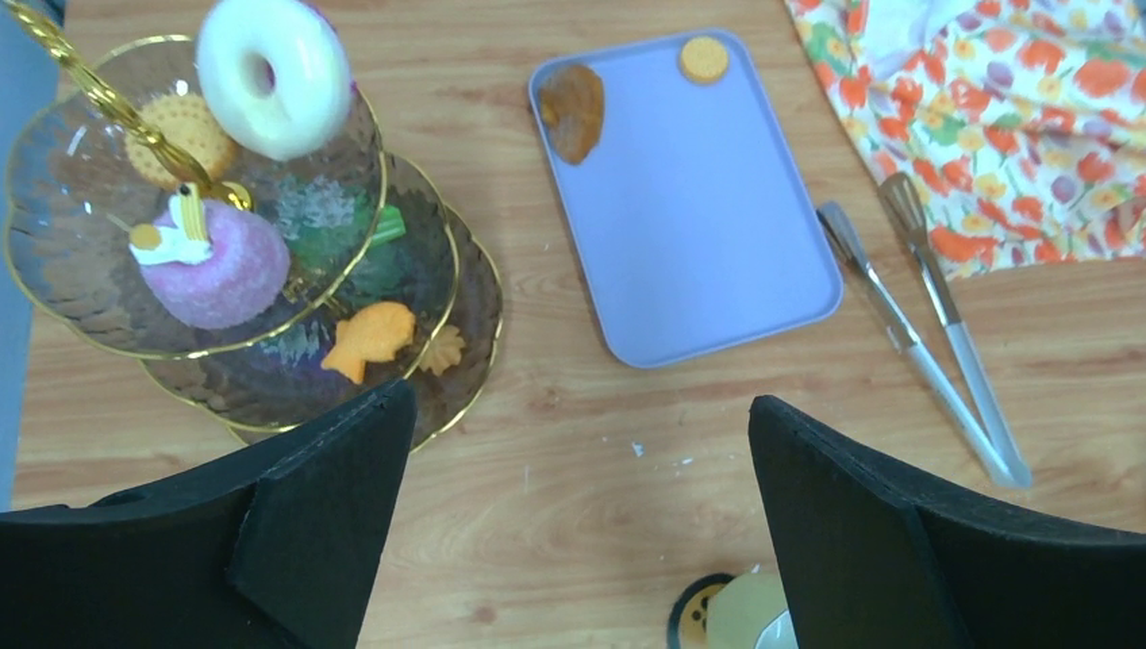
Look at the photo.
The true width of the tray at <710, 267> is 0.221 m.
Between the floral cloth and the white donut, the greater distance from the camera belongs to the floral cloth.
